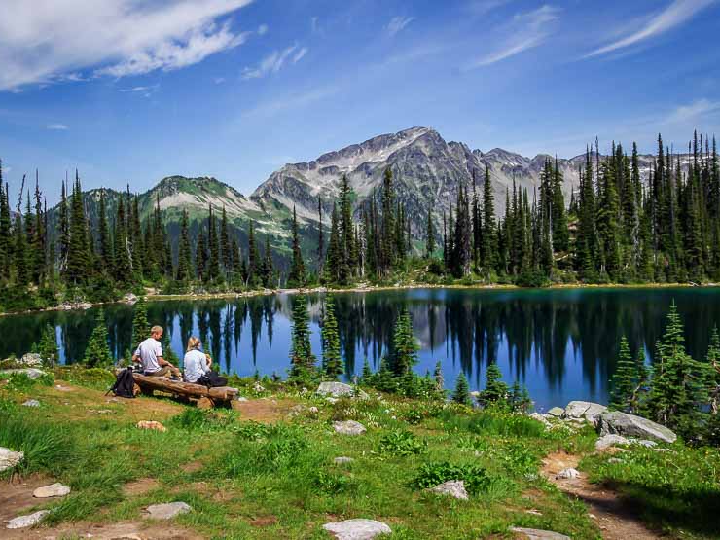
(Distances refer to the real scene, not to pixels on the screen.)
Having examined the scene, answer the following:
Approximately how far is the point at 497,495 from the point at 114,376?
58.0 ft

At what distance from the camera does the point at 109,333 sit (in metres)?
64.7

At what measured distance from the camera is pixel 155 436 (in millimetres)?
11065

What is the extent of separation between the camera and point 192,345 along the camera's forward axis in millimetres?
16512

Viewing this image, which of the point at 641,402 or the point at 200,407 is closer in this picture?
the point at 200,407

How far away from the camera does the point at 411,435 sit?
40.8 ft

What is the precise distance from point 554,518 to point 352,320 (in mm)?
63219

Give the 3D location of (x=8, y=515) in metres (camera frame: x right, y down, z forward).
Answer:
(-4.71, 3.29, 7.10)

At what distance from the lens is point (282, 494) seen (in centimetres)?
858

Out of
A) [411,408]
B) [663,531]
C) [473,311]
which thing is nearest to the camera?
[663,531]

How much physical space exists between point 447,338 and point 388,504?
51.2 m

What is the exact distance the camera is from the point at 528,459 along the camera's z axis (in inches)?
470

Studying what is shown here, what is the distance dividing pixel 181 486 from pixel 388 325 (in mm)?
57547

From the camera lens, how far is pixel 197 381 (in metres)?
16.3

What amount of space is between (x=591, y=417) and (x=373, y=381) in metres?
13.2

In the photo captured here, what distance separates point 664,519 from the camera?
28.3 feet

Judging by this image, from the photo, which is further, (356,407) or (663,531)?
(356,407)

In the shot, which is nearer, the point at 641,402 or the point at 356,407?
the point at 356,407

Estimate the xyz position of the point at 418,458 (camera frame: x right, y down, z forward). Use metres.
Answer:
(1.26, 4.04, 11.17)

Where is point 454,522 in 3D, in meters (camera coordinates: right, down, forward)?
(1.44, 3.84, 7.90)

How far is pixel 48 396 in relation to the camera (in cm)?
1518

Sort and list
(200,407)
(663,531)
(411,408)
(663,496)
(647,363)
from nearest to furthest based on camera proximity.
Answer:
1. (663,531)
2. (663,496)
3. (200,407)
4. (411,408)
5. (647,363)

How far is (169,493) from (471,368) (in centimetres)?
3787
